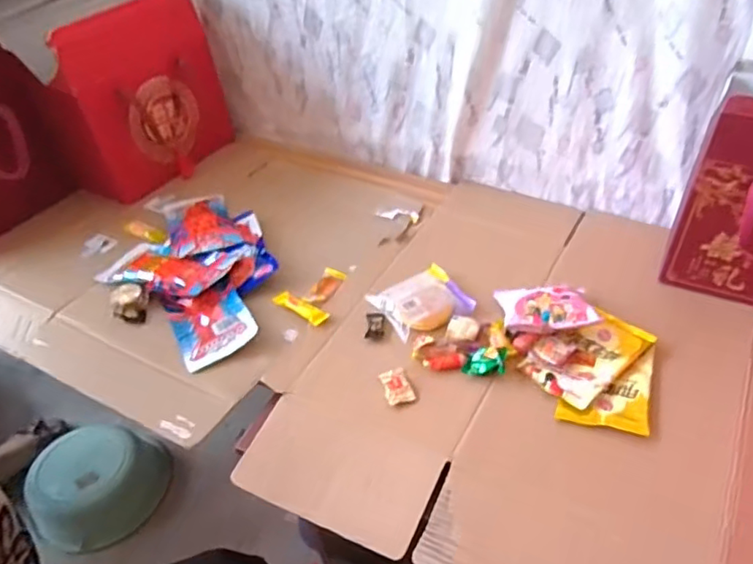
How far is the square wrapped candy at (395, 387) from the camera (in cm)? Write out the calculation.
Opposite edges: (391, 369), (403, 406)
Real size ~ 4.6 cm
Size in pixels = sqrt((403 - 391)**2 + (406 - 369)**2) = 39 px
Focal length ~ 570 px
Distance from the camera = focal length * real size / size in pixels = 570 * 4.6 / 39 = 67.2 cm
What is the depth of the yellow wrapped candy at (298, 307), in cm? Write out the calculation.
Opposite edges: (276, 294), (326, 323)
Real size ~ 7.7 cm
Size in pixels = sqrt((326 - 276)**2 + (323 - 294)**2) = 58 px
Distance from the camera = focal length * real size / size in pixels = 570 * 7.7 / 58 = 75.7 cm
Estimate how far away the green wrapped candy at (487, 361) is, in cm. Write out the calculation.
Opposite edges: (462, 368), (505, 367)
Real size ~ 5.3 cm
Size in pixels = sqrt((505 - 462)**2 + (368 - 367)**2) = 43 px
Distance from the camera = focal length * real size / size in pixels = 570 * 5.3 / 43 = 70.3 cm
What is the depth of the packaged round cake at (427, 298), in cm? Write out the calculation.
Opposite edges: (365, 299), (476, 305)
Real size ~ 14.8 cm
Size in pixels = sqrt((476 - 365)**2 + (305 - 299)**2) = 111 px
Distance from the camera = focal length * real size / size in pixels = 570 * 14.8 / 111 = 76.0 cm
